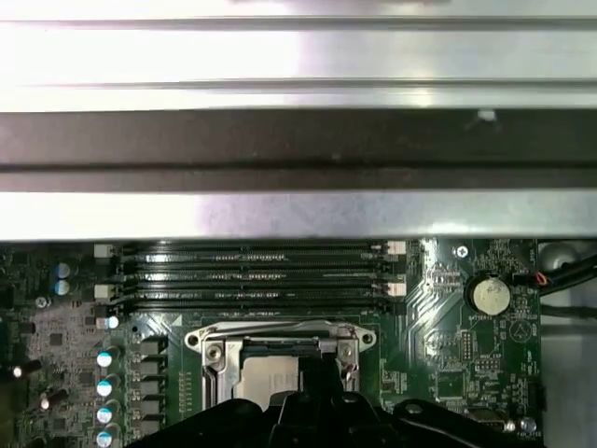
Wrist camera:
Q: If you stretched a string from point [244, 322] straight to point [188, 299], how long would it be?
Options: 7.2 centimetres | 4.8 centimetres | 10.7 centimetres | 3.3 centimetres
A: 3.3 centimetres
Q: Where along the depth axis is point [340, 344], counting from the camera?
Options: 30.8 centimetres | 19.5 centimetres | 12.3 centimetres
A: 19.5 centimetres
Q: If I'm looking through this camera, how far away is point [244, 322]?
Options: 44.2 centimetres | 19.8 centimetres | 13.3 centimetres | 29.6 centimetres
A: 19.8 centimetres
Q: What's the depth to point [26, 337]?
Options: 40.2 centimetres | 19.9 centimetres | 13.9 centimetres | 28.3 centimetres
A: 19.9 centimetres
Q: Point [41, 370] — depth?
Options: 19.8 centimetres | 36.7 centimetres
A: 19.8 centimetres
